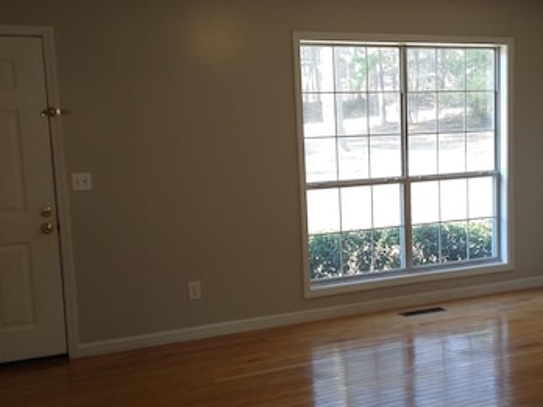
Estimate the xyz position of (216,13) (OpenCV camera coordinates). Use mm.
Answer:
(-362, -1285, 4751)

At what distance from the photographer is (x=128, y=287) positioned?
4718mm

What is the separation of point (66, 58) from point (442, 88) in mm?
2835

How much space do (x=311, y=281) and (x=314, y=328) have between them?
0.40m

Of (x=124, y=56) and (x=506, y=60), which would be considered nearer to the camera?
(x=124, y=56)

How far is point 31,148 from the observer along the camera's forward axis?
449 centimetres

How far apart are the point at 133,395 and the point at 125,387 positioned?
0.51ft

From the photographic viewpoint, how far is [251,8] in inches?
190

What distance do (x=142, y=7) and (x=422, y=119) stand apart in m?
2.28

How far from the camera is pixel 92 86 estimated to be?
15.0ft

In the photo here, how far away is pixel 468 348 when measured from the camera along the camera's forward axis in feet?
13.9

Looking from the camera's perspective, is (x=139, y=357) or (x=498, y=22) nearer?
(x=139, y=357)

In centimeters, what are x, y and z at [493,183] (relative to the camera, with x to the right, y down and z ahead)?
(192, -18, 571)

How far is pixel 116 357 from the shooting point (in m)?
4.58

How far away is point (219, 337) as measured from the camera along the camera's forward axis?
4.86 metres

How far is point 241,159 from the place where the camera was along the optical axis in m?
4.89

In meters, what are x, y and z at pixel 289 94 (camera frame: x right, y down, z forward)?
(0.14, -0.78, 4.96)

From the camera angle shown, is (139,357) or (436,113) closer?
(139,357)

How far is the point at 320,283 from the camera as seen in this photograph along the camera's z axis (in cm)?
523

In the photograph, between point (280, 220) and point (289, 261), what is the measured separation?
0.31 m

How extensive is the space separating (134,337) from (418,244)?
2.35m
